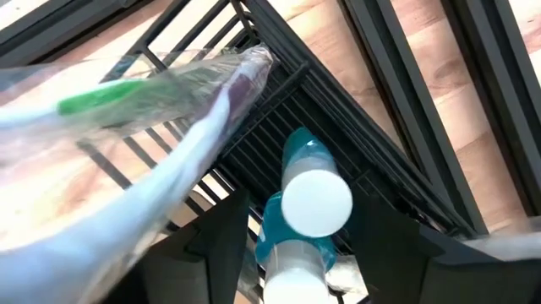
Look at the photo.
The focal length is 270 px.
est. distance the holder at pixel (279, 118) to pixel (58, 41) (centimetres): 15
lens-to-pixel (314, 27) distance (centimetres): 17
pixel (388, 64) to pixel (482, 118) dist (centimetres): 8
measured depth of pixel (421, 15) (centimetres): 17
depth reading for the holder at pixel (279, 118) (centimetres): 18
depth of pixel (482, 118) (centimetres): 18
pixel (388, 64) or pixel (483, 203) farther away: pixel (483, 203)
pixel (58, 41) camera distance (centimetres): 17
